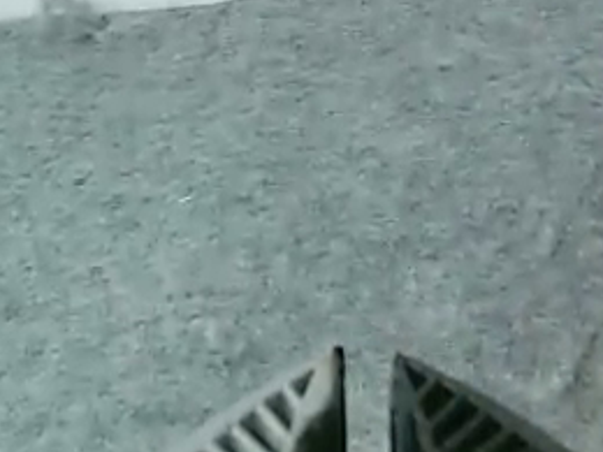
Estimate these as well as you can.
What's the distance from my viewpoint to the spot at pixel (189, 355)?
Answer:
32.3 cm
Range to the spot at pixel (110, 79)?
Answer:
45.6 cm
what's the gap in depth from the spot at pixel (298, 293) to the spot at pixel (339, 52)
Answer:
10.6 cm
Estimate depth: the spot at pixel (212, 314).
Answer:
33.5 cm
how far away is the spot at pixel (332, 200) from the camera in this shot
Answer:
36.6 cm
